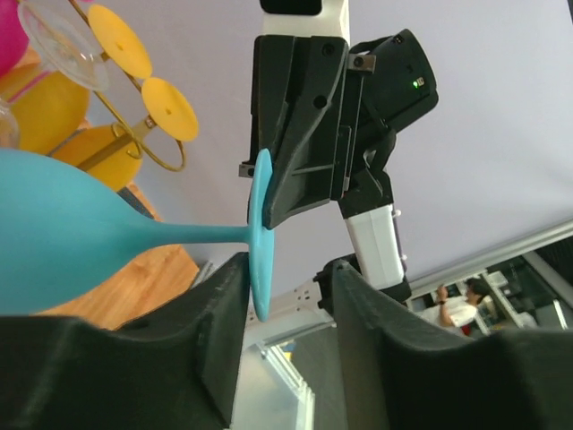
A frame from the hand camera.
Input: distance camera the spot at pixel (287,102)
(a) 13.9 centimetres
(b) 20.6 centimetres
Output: b
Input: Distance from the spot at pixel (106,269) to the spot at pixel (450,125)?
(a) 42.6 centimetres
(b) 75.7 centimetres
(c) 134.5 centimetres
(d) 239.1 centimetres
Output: b
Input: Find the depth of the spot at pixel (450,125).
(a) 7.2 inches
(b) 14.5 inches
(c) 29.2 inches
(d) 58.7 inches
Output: c
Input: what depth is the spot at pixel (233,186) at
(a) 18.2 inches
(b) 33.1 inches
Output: b
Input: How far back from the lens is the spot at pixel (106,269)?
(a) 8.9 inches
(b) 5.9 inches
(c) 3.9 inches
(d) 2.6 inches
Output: b
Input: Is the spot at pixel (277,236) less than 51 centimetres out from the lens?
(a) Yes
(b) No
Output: b
